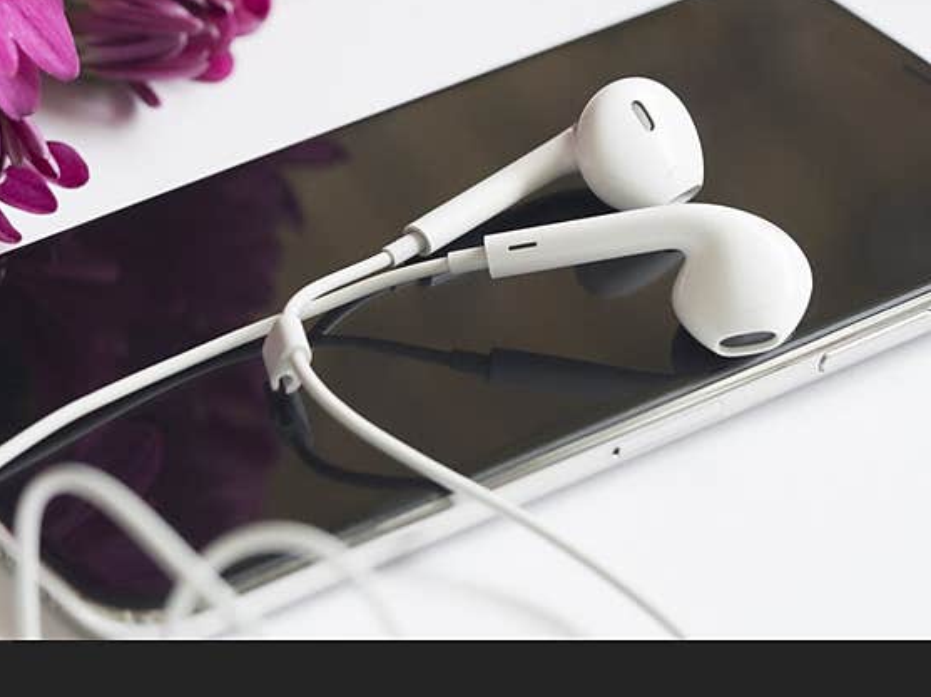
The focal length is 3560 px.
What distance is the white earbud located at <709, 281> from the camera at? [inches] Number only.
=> 17.0
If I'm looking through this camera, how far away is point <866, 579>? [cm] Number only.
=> 41.6
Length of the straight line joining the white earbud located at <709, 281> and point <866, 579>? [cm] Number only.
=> 4.1
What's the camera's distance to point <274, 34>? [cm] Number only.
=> 52.7
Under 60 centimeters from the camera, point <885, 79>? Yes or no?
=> yes
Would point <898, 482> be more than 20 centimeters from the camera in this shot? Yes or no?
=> yes
